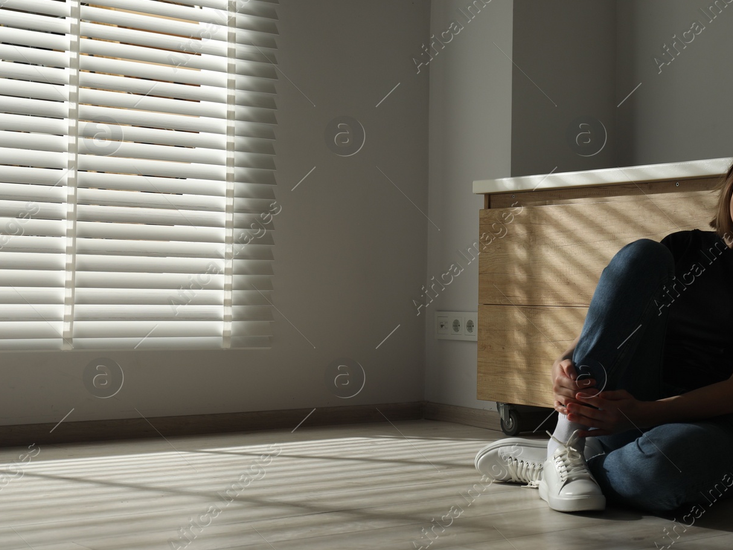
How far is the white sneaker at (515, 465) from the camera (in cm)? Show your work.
Edges: (474, 459), (546, 459)
Real span across the line of sight: about 14.2 cm
Apparent span = 546 - 474 = 72 px
Focal length: about 840 px
Depth = focal length * real span / apparent span = 840 * 14.2 / 72 = 165.7 cm
